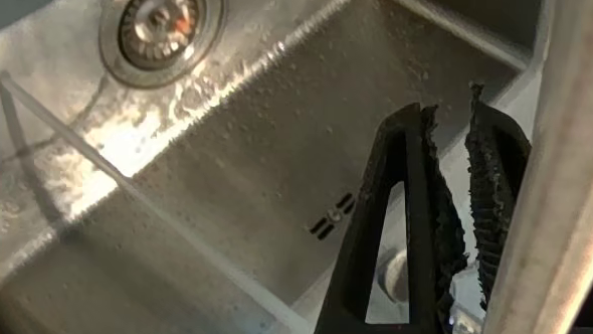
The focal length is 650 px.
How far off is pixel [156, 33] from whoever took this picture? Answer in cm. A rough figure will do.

Roughly 54 cm.

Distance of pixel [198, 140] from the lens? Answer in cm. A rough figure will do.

Roughly 61 cm.

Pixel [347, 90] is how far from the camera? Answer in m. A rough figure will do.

About 0.62 m from the camera.

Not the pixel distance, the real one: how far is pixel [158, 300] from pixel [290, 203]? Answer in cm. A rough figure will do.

Best guess: 13 cm.

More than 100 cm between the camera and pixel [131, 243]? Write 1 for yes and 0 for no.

0

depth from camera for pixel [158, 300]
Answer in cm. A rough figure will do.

That's 54 cm.

